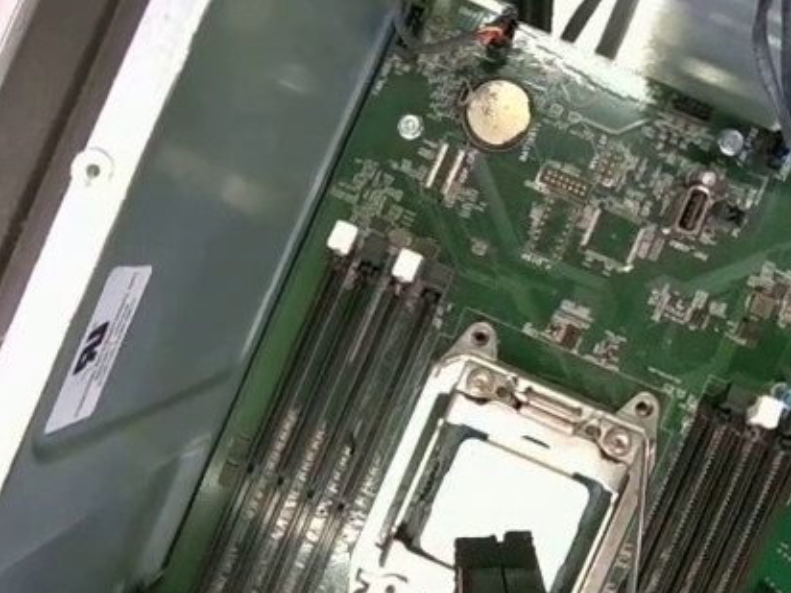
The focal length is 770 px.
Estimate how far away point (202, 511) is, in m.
0.239
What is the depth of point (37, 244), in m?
0.090
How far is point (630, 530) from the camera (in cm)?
23.6
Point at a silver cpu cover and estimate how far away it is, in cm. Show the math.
Location: (502, 451)
Edge pixels: (392, 462), (615, 556)
Size in the image = sqrt((615 - 392)^2 + (556 - 462)^2) = 242 px
Actual size: about 7.5 cm
Distance = focal length * actual size / size in the image = 770 * 7.5 / 242 = 23.9 cm
